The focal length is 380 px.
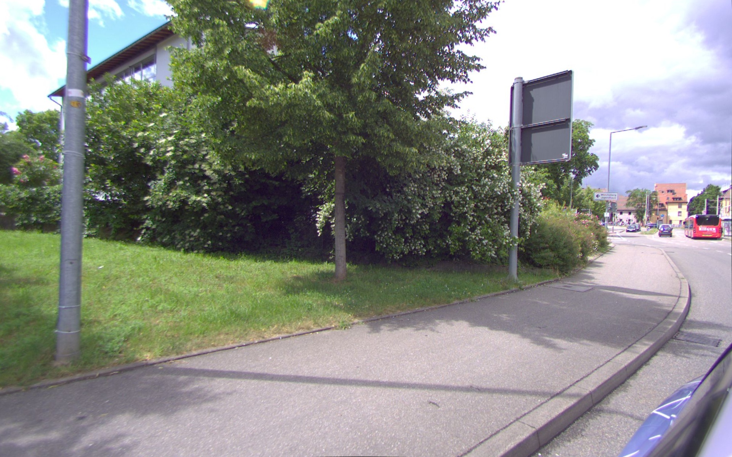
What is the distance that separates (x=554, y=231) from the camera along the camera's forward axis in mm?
10479

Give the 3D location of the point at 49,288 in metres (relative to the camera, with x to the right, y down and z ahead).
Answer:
(-4.57, 0.91, 5.55)

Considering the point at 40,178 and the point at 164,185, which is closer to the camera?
the point at 164,185

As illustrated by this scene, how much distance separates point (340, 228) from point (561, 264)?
20.2 ft

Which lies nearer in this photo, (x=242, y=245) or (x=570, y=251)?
(x=570, y=251)

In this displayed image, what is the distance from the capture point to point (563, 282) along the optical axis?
29.5 feet

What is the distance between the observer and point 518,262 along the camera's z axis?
10316 millimetres

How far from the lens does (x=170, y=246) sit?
1112 centimetres

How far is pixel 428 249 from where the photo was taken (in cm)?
1081

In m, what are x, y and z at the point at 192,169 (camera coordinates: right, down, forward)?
(-4.57, -1.42, 10.26)

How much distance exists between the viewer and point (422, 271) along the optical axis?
9287 millimetres

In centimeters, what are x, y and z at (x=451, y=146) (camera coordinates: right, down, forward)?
(226, -187, 940)

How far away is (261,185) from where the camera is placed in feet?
38.6

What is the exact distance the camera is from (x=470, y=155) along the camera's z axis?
32.7ft

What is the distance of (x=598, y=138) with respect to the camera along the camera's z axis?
184 feet

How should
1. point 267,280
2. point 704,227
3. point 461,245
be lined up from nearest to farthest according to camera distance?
1. point 267,280
2. point 461,245
3. point 704,227

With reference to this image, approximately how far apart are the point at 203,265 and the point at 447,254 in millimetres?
6323

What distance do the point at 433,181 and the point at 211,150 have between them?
17.5 feet

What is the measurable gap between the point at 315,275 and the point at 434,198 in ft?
11.0

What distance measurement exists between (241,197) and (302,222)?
2013mm

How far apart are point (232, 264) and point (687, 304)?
370 inches

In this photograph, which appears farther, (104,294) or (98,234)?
(98,234)

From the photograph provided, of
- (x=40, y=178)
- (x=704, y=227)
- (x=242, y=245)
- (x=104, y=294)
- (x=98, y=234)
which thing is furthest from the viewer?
(x=704, y=227)
